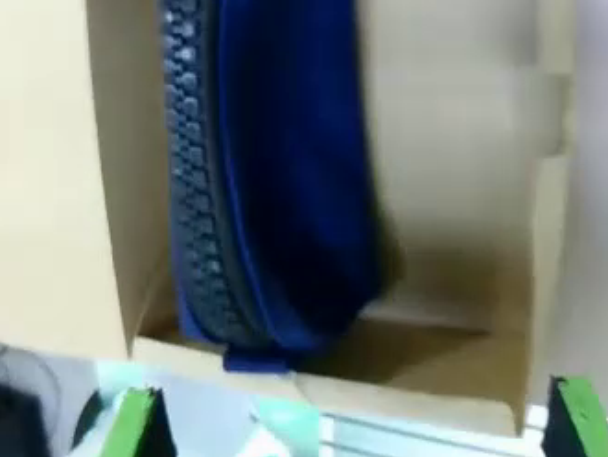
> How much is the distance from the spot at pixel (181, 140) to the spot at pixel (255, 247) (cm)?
Roughly 4.6 centimeters.
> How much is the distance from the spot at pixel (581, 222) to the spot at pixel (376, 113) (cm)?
Roughly 10.8 centimeters.
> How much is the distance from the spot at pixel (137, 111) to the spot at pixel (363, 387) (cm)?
Roughly 15.7 centimeters.
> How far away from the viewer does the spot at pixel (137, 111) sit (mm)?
I'd say 296 millimeters.
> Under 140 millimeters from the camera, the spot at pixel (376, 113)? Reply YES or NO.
NO
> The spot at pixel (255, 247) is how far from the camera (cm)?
It's roughly 23.2 centimeters from the lens.
